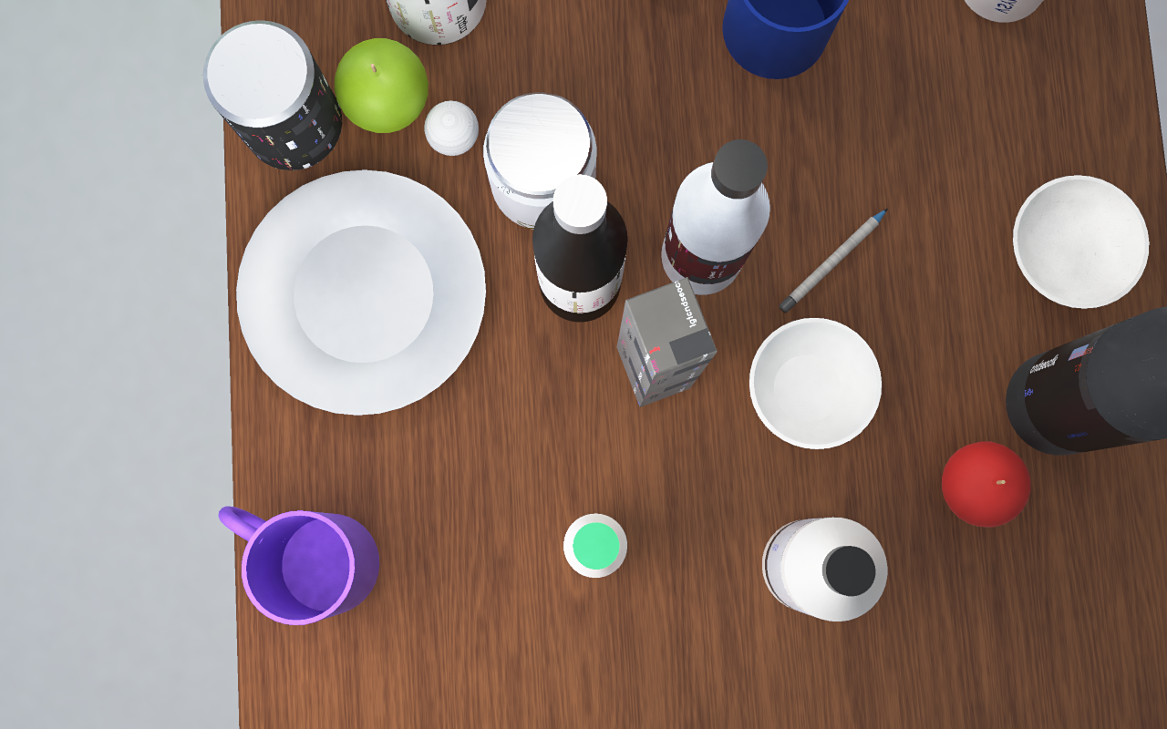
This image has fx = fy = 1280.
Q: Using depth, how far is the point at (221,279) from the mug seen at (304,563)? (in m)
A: 1.035 metres
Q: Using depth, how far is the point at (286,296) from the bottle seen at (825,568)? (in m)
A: 0.433 metres
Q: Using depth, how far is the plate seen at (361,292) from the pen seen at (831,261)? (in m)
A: 0.345 metres
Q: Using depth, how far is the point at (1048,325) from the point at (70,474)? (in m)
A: 1.396 metres
